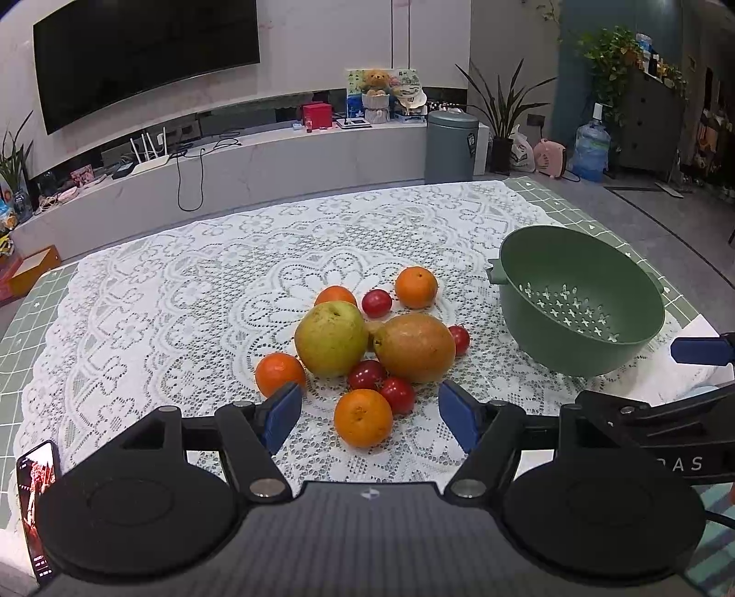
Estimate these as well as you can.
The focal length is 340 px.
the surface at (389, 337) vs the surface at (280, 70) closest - The surface at (389, 337)
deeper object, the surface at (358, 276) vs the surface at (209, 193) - The surface at (209, 193)
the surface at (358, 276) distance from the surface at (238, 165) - 1.31 meters
